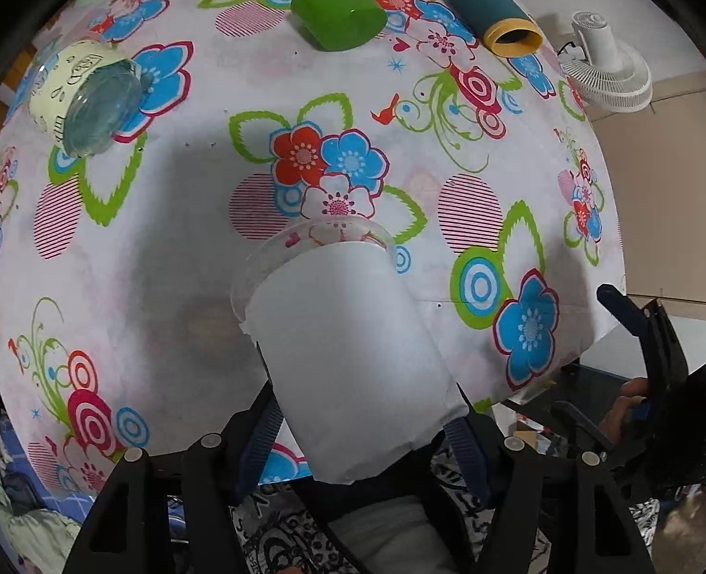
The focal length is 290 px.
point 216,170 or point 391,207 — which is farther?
point 391,207

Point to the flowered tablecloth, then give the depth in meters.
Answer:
(172,246), 0.133 meters

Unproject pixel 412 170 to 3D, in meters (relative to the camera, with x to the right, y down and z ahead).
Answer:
(0.037, -0.074, 0.167)

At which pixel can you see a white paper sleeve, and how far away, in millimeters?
[353, 353], 82 millimeters

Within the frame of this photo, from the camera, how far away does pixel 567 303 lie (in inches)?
8.25

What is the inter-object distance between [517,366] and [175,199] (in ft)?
0.862

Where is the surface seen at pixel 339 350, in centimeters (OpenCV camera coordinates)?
(-0.4, 1.9, 8.2)

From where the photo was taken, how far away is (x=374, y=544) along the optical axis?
25.5cm

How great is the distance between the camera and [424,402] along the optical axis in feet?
0.253

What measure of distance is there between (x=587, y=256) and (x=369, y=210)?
0.782 feet

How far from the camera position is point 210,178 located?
138mm

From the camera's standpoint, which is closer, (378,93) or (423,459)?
(378,93)

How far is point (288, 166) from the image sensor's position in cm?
14.8

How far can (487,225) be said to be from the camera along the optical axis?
182 millimetres

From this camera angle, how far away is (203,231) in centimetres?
13.8

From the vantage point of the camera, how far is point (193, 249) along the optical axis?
13.6 cm

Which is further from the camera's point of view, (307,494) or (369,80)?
(307,494)

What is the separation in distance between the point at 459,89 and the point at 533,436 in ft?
4.311

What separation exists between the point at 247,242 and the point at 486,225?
6.11 inches
